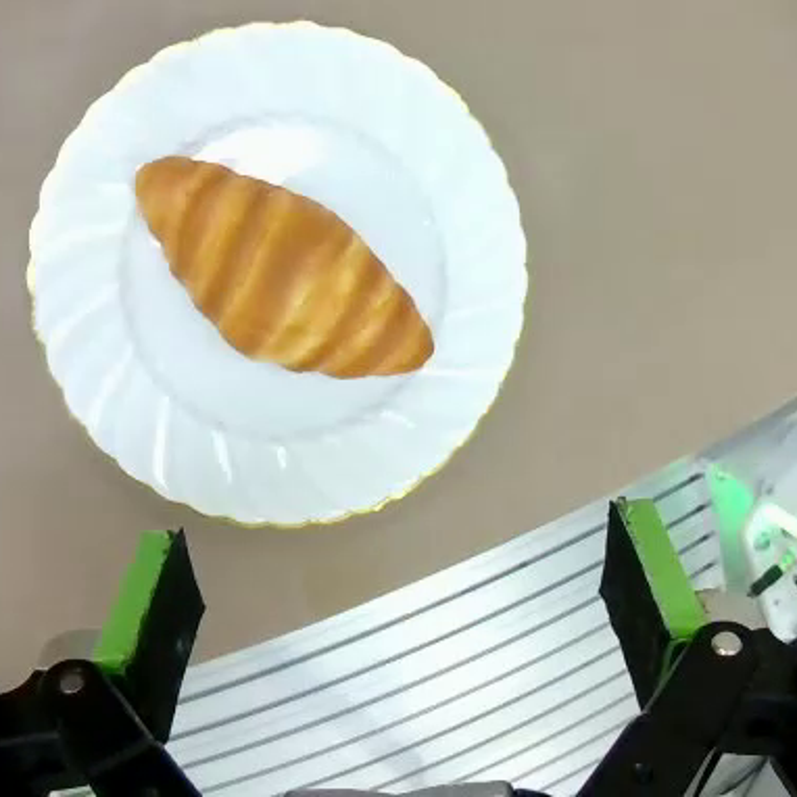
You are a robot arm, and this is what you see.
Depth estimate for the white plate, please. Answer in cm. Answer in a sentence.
That's 34.1 centimeters.
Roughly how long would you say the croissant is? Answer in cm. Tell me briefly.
12.7 centimeters end to end.
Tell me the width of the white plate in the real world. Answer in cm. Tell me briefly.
Probably around 23.2 centimeters.
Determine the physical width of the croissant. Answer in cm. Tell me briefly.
7.0 centimeters wide.
